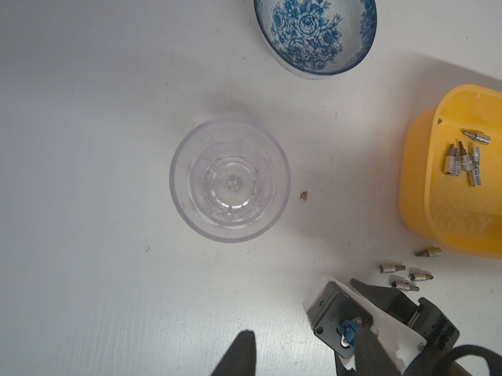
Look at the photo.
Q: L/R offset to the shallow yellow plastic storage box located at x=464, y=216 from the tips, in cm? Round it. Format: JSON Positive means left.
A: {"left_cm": -24}
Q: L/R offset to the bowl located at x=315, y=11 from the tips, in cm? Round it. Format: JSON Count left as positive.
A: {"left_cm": -4}
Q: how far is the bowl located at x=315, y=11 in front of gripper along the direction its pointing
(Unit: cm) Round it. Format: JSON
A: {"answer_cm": 27}
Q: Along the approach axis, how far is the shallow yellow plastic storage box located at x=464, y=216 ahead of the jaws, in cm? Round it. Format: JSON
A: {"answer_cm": 23}
